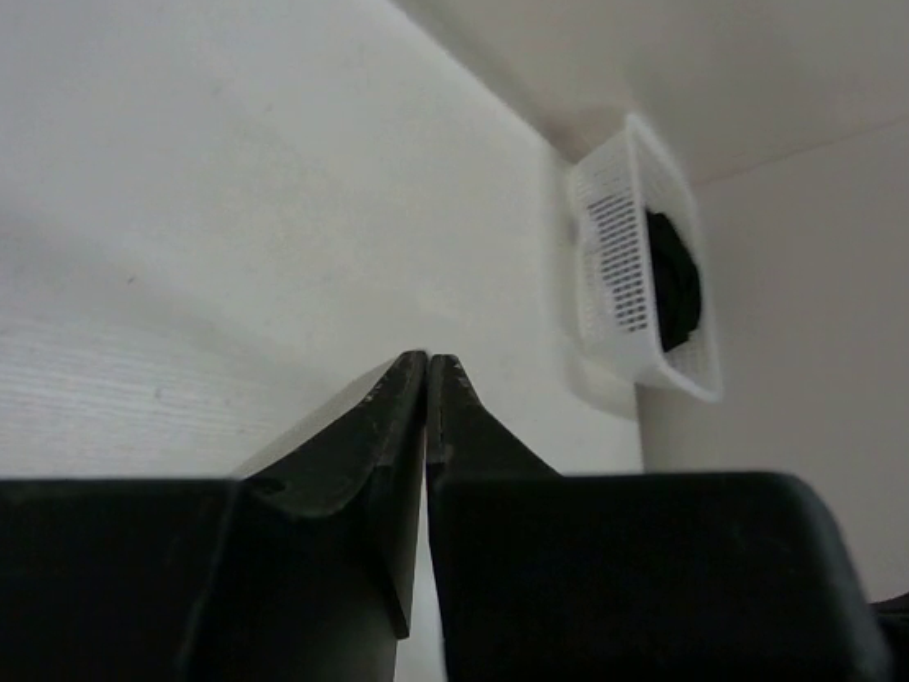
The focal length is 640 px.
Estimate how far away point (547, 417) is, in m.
0.668
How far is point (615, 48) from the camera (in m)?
0.724
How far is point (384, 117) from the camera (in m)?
0.554
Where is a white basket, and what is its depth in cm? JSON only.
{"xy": [631, 169], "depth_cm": 78.1}
